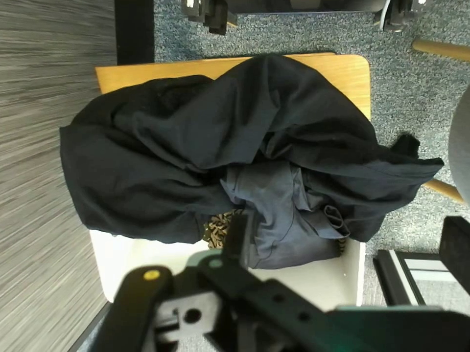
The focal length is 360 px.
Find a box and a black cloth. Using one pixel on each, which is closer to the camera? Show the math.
Box: at (317, 283), depth ≈ 57.2 cm
Black cloth: at (199, 132), depth ≈ 39.4 cm
Compare the depths: 39.4 < 57.2
Closer: black cloth
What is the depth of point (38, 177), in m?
0.723
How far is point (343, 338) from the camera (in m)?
0.074
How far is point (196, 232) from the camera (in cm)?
51.3
